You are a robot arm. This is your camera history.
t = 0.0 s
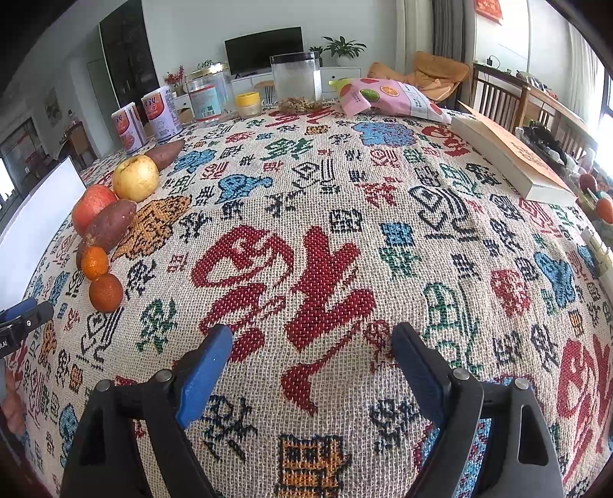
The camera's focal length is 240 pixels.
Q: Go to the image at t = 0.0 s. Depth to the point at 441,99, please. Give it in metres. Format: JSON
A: {"value_m": 1.21}
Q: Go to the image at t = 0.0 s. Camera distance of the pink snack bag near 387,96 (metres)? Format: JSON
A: {"value_m": 0.29}
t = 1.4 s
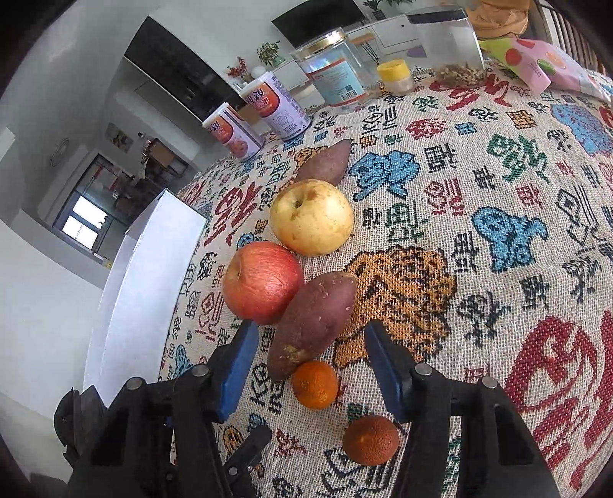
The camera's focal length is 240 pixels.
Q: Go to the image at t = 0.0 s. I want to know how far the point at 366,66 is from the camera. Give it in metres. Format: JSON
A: {"value_m": 1.85}
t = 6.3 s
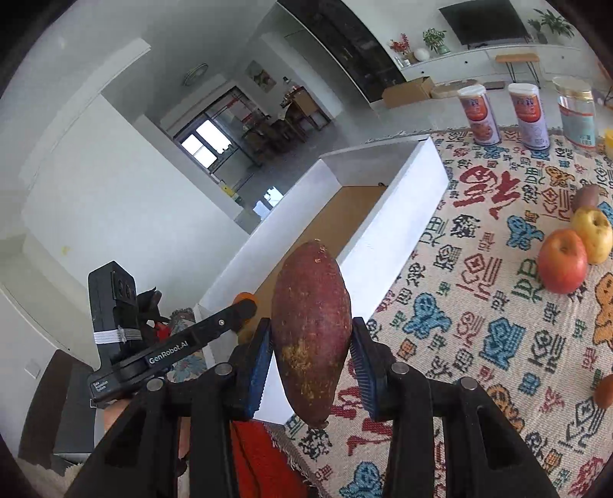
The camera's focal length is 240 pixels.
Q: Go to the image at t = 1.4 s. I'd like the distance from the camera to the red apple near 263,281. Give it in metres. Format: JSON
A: {"value_m": 0.16}
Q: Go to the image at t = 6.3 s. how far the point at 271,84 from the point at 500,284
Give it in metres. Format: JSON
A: {"value_m": 5.20}
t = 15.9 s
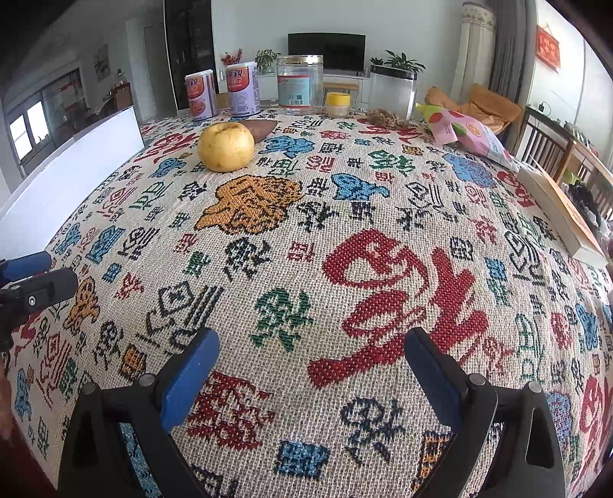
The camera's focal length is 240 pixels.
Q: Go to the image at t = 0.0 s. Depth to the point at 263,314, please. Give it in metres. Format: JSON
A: {"value_m": 0.13}
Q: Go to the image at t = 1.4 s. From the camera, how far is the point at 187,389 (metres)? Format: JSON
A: {"value_m": 0.06}
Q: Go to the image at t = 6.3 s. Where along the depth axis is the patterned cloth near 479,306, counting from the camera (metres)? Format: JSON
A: {"value_m": 0.21}
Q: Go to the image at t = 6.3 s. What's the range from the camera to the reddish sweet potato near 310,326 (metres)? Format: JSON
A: {"value_m": 0.10}
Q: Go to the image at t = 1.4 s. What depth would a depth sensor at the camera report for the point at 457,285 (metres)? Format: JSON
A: {"value_m": 0.13}
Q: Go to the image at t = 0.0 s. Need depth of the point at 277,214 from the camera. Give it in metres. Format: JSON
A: {"value_m": 0.18}
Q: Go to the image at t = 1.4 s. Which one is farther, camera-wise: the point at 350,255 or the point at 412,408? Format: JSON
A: {"value": "point at 350,255"}
